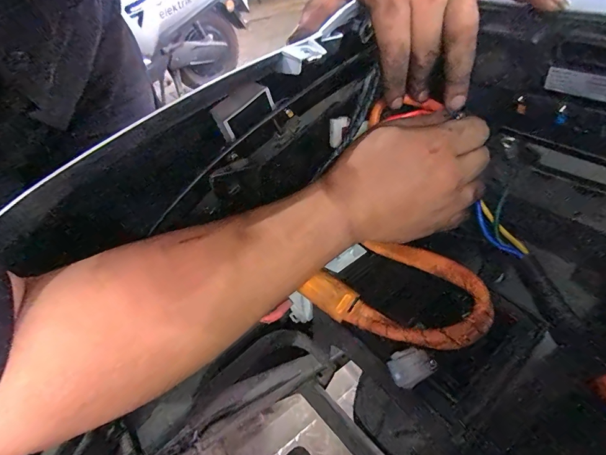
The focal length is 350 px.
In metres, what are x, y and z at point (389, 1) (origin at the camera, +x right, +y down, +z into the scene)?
(0.055, -0.144, 0.218)

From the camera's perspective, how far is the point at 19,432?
0.16m

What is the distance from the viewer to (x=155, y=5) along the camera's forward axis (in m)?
1.60

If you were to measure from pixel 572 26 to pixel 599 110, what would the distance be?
0.181ft

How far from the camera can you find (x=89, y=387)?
0.541ft

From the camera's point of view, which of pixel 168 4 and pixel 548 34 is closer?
pixel 548 34

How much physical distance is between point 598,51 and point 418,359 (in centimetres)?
21.1

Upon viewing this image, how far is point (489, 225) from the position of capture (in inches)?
11.46

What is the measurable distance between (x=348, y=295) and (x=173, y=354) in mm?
128

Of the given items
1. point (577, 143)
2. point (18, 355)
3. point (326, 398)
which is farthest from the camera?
point (326, 398)

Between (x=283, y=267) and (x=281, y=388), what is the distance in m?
0.32

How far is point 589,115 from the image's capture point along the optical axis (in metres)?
0.22

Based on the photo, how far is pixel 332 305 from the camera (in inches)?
10.34

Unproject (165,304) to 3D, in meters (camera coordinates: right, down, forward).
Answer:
(-0.075, 0.042, 0.191)

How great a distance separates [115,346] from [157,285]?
0.04m

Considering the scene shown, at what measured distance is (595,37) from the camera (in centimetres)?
19.5

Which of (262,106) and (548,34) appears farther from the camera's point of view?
(262,106)

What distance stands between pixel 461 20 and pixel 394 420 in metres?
0.41

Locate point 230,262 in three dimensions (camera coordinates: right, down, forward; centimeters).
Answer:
(-4.5, 2.2, 21.3)

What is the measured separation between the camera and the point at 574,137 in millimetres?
247

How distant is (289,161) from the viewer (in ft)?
0.98

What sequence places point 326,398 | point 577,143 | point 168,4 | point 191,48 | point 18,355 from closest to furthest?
1. point 18,355
2. point 577,143
3. point 326,398
4. point 168,4
5. point 191,48

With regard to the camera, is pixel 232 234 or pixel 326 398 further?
pixel 326 398
